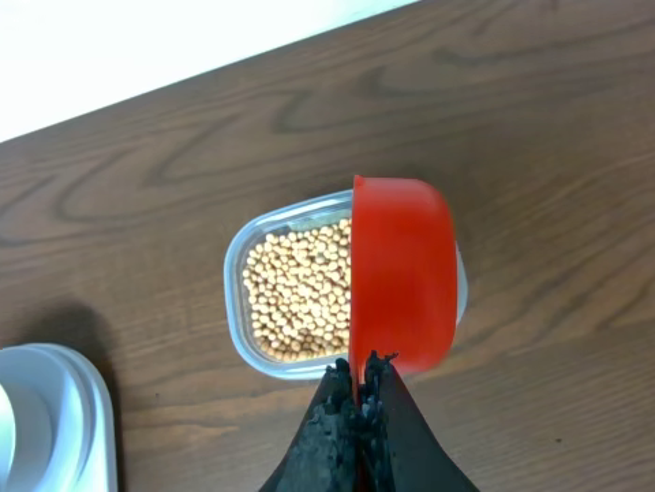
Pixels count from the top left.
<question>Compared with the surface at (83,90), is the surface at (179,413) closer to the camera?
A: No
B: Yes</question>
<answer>B</answer>
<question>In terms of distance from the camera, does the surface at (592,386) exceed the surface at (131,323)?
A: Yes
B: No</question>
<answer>B</answer>
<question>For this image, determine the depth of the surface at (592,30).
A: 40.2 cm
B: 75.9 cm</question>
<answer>A</answer>
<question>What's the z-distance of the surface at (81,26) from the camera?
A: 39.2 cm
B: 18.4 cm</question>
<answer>A</answer>
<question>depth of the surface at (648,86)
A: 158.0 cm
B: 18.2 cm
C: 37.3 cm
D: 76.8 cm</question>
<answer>C</answer>
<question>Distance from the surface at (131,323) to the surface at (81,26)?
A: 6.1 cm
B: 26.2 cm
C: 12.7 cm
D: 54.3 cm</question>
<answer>B</answer>
